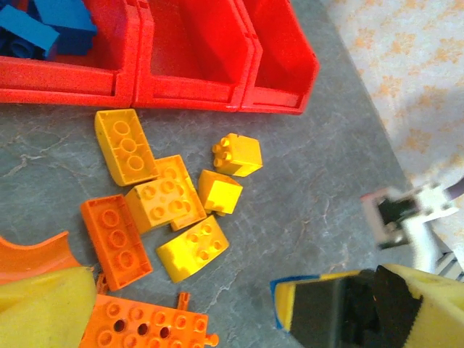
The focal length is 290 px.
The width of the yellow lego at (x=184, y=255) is 3.1 centimeters.
